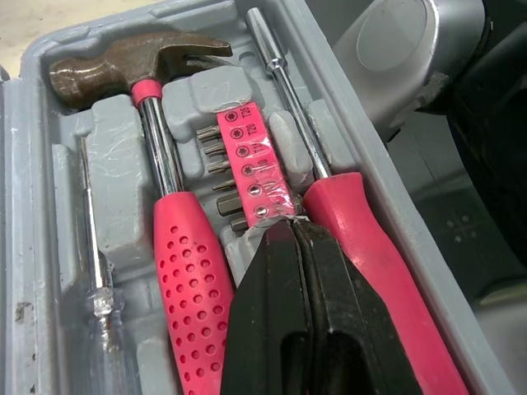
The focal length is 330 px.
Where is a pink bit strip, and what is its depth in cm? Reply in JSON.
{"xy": [244, 156], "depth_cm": 11.1}
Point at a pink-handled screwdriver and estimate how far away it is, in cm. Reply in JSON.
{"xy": [363, 254], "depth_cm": 9.1}
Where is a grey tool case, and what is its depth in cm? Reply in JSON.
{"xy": [20, 246], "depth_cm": 9.9}
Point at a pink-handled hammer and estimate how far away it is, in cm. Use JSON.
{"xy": [168, 176], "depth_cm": 11.2}
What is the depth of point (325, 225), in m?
0.10
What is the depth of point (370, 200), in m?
0.10
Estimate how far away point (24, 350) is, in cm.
8.7
